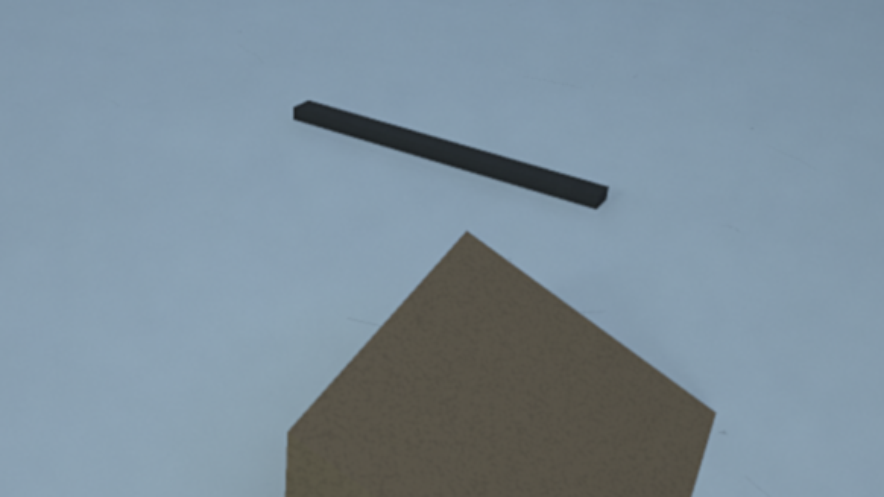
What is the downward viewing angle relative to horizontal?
27 degrees
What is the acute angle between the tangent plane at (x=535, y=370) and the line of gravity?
66 degrees
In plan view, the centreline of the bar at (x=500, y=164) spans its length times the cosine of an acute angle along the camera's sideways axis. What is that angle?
27 degrees
